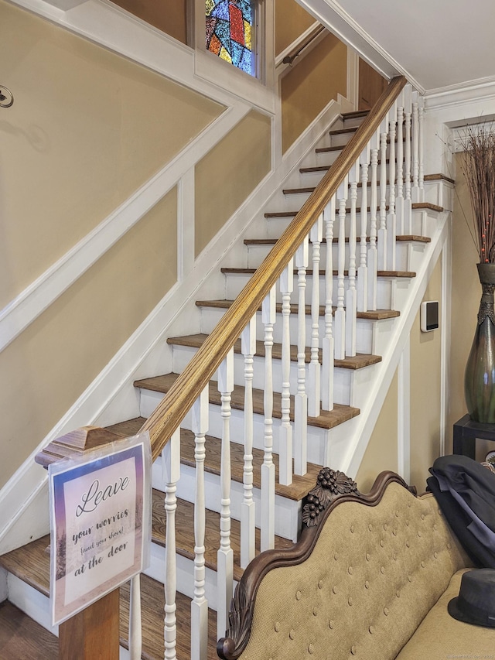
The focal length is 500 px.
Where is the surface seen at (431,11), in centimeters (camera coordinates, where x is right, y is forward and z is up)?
(74, 200, 129)

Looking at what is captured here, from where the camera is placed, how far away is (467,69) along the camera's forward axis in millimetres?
2516

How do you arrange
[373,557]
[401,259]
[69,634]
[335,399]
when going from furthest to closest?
[401,259] > [335,399] > [373,557] > [69,634]

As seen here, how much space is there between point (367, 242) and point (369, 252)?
28 centimetres

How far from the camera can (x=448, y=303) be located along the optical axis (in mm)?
3131

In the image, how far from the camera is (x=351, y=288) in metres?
2.22

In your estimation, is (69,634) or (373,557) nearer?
(69,634)

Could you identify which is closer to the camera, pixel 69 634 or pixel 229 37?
pixel 69 634

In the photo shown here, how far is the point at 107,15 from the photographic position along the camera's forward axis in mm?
2314

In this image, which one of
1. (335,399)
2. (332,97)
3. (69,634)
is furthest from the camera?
(332,97)

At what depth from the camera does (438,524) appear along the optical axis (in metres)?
2.22

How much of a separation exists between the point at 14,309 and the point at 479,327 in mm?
2299

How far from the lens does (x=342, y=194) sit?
2.11m

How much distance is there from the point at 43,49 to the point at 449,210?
230 centimetres

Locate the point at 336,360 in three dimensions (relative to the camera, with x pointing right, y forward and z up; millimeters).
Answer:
(382, 2123, -132)

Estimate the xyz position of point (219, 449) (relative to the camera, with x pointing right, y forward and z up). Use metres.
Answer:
(-0.12, 2.14, -0.52)

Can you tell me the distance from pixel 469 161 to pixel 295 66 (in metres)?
1.55

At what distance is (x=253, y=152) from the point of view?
327 cm

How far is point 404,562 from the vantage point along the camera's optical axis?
1953 mm

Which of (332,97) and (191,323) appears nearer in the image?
(191,323)

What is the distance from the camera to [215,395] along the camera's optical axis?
232cm

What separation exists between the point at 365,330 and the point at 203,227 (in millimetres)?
1191

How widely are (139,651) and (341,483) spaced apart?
36.7 inches
